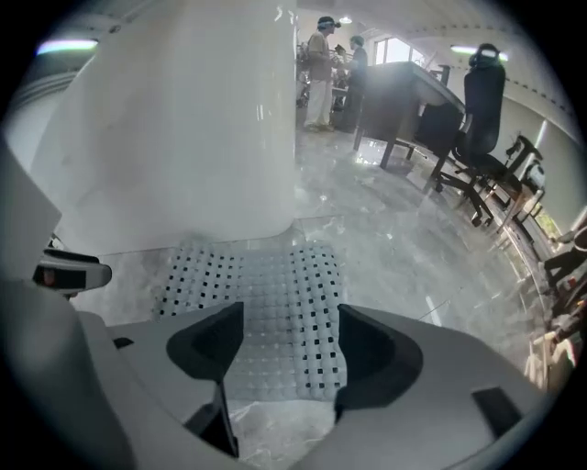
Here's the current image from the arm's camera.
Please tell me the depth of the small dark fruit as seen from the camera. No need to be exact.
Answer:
No small dark fruit in view, so I can't say.
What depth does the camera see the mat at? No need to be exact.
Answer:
The depth is 11 inches.
